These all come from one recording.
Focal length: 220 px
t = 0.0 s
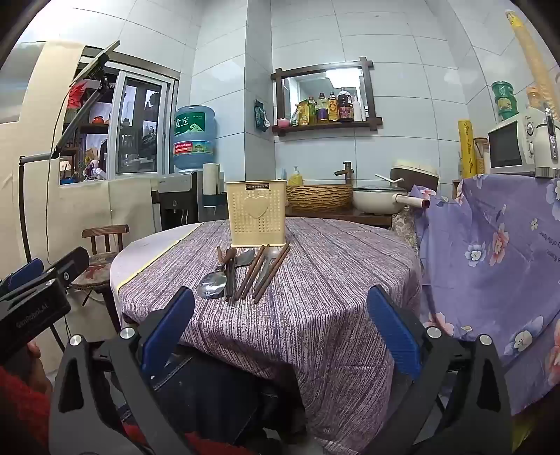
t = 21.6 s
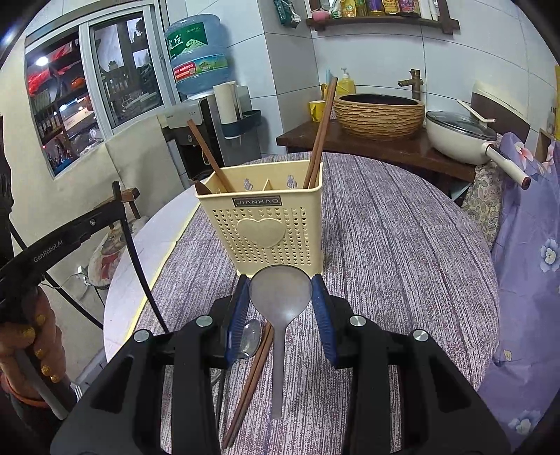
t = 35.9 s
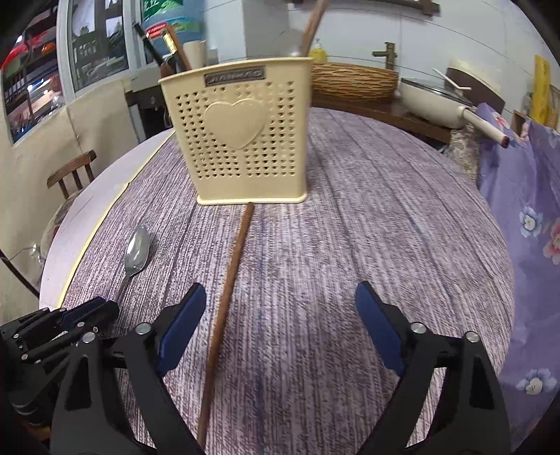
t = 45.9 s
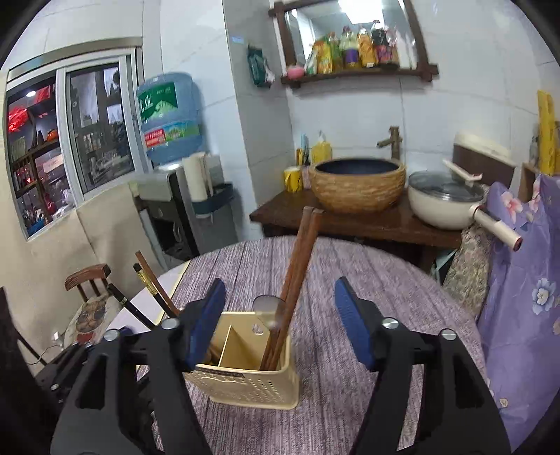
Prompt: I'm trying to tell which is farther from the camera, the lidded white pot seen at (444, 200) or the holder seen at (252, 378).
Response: the lidded white pot

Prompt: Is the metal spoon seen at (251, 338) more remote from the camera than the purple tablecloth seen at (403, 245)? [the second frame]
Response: no

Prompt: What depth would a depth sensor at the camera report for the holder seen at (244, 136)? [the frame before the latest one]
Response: 18.6 centimeters

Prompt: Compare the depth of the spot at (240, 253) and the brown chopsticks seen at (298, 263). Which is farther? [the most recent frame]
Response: the spot at (240, 253)

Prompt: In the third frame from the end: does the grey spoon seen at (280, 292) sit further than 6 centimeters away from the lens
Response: yes

